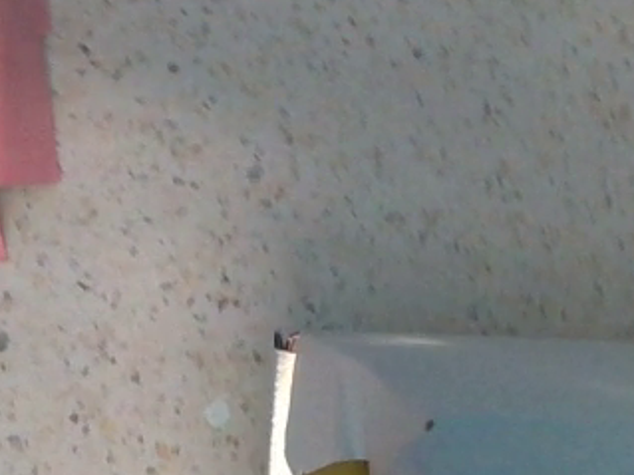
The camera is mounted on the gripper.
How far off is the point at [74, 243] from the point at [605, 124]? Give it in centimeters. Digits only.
16.8
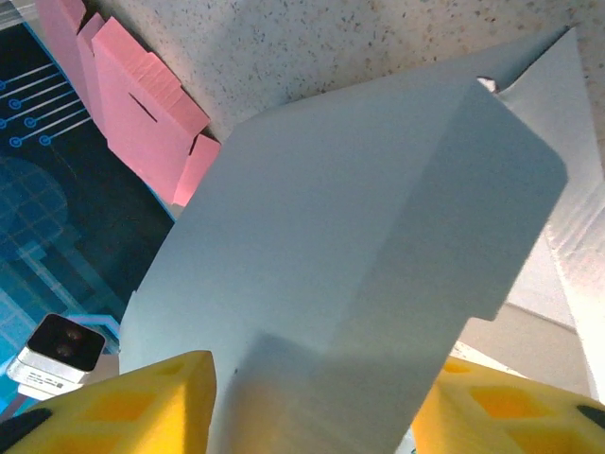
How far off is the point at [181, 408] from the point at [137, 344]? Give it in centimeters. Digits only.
13.0
